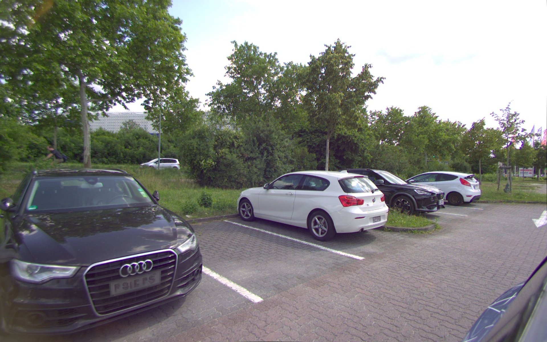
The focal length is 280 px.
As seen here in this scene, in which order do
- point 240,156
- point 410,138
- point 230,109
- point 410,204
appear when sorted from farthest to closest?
1. point 410,138
2. point 230,109
3. point 240,156
4. point 410,204

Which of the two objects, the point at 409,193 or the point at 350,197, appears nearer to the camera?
the point at 350,197

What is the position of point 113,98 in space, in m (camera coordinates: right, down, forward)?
(-11.06, -4.69, 20.03)

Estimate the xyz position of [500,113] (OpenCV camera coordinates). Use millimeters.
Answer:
(12639, -2858, 15497)

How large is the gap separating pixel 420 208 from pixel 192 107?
3637cm

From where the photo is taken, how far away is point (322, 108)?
922 cm

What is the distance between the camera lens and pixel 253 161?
15.6m

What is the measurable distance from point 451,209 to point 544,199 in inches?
252

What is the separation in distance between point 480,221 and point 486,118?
2208cm

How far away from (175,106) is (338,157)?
24.2 meters

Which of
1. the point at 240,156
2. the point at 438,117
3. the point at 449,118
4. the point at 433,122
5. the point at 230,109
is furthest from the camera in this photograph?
the point at 449,118

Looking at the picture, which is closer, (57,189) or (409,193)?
(57,189)

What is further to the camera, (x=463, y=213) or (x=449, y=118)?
(x=449, y=118)

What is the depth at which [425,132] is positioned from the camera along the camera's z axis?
177 feet

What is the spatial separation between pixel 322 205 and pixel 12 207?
4872 millimetres

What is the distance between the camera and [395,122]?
1896 inches

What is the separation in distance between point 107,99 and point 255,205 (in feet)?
55.1

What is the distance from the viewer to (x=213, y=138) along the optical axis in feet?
51.7

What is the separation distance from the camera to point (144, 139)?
5349 cm

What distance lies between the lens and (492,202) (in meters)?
13.2

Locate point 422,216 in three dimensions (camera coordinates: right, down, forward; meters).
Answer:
(4.35, 1.35, 8.06)

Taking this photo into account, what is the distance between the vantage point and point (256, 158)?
15.9m

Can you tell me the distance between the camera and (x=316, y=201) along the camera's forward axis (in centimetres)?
608
